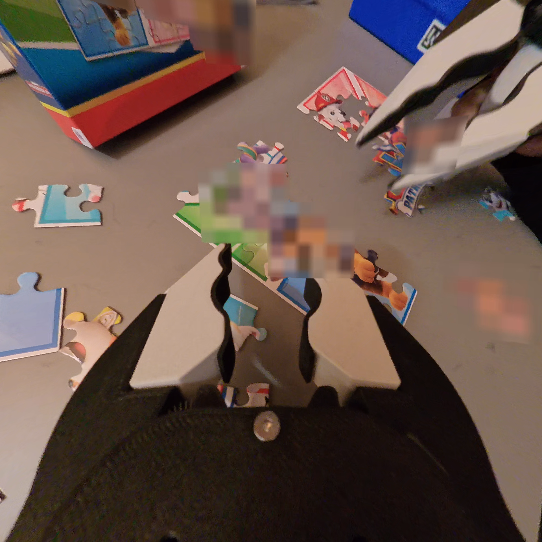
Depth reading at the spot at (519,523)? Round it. Around 15 cm.
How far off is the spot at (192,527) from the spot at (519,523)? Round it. They're about 25 cm apart.
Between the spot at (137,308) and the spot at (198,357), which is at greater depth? the spot at (137,308)
